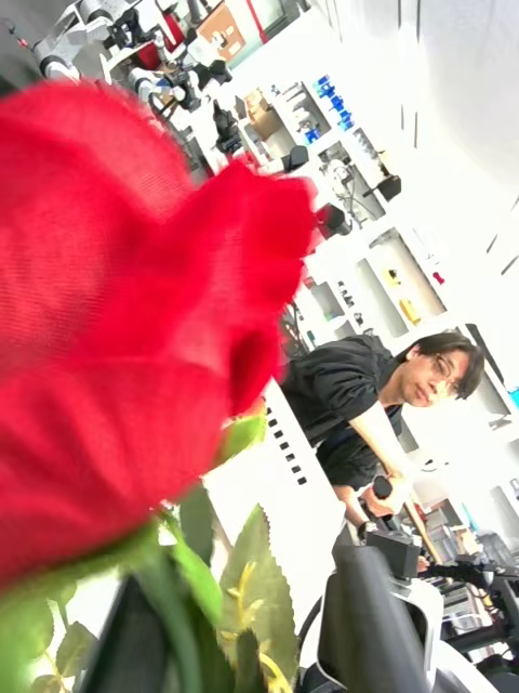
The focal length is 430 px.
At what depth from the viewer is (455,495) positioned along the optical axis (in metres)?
3.619

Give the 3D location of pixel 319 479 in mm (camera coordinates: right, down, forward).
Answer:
(121, 257, 822)

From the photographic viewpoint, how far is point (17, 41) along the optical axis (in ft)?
7.576

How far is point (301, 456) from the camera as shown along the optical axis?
83.4 cm

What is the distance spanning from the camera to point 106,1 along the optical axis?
215.5 cm

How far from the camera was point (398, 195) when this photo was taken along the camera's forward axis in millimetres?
5125

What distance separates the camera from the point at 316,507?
0.806m

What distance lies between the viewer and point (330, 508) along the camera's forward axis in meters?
0.788

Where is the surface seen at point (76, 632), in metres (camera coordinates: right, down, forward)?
(-0.134, 0.212, 0.310)

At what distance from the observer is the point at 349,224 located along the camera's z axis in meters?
2.076

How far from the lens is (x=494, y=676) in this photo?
75.6cm
